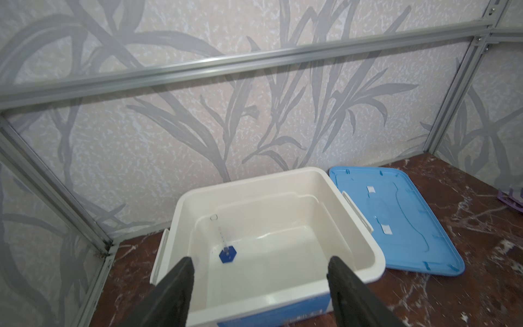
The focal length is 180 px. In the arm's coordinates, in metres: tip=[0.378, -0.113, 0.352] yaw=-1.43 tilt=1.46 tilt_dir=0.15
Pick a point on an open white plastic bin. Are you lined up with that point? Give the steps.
Open white plastic bin: at (269, 203)
Where the gripper would land if it went straight down: below the image
Gap right in the image ≈ 0.006 m
Gap up in the image ≈ 0.273 m
Image right, in the arm's axes = (cos(yaw), sin(yaw)) = (cos(-1.43), sin(-1.43)) = (0.140, -0.990)
Image up, in the arm's axes = (-sin(yaw), cos(yaw)) = (0.990, 0.140)
Move = gap right × image right + gap up × image up = 0.006 × (0.140, -0.990) + 0.273 × (0.990, 0.140) = (0.271, 0.032) m
Goal = tip + move = (0.378, -0.113) + (0.271, 0.032) = (0.649, -0.081) m
Length of the move = √(0.271² + 0.032²) = 0.273 m
Lined up (within 0.02 m)? 0.273 ≥ 0.02, so no
